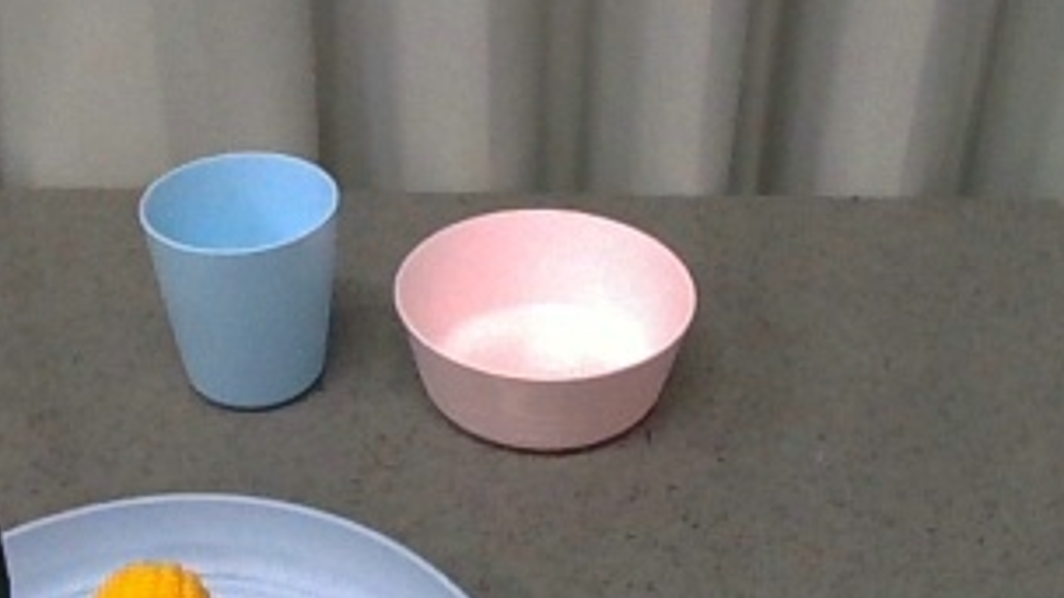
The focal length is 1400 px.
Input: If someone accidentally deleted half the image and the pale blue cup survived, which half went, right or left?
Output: right
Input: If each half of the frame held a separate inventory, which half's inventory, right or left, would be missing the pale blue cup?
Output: right
